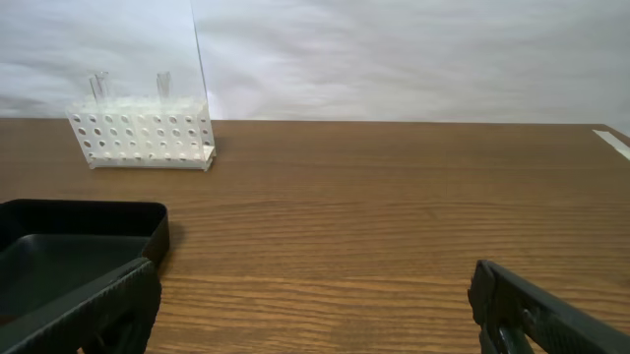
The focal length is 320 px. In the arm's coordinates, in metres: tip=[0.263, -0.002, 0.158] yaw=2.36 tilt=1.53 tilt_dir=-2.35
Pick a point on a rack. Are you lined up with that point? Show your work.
Rack: pixel (143, 137)
Where the gripper would land if lowered vertically: below the picture
Gap right in the picture ≈ -0.245 m
Gap up in the picture ≈ 0.340 m
Picture right, in the arm's axes = (cos(yaw), sin(yaw)) = (cos(2.36), sin(2.36)) = (-0.710, 0.704)
Picture up, in the arm's axes = (-sin(yaw), cos(yaw)) = (-0.704, -0.710)
Move = gap right * picture right + gap up * picture up = -0.245 * (-0.710, 0.704) + 0.340 * (-0.704, -0.710) = (-0.065, -0.414) m
New position = tip + move = (0.263, -0.002) + (-0.065, -0.414) = (0.198, -0.416) m
Length of the move = sqrt((-0.065)^2 + (-0.414)^2) = 0.419 m
Lined up (within 0.02 m)? 0.419 >= 0.02, so no
